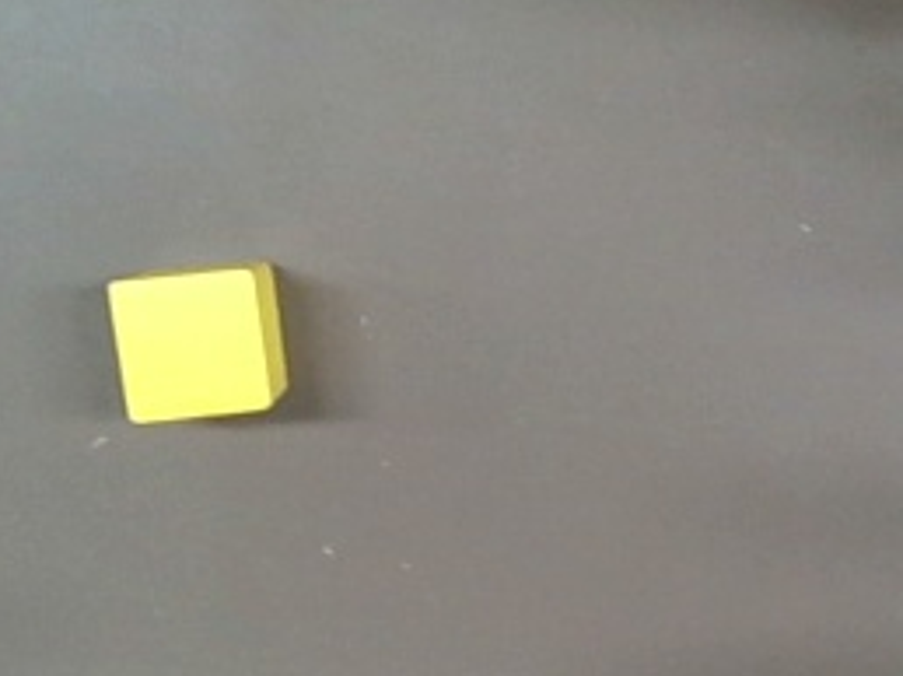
The estimated depth of the yellow block from the camera is 18 inches.
The real-world width of the yellow block is close to 2 inches.
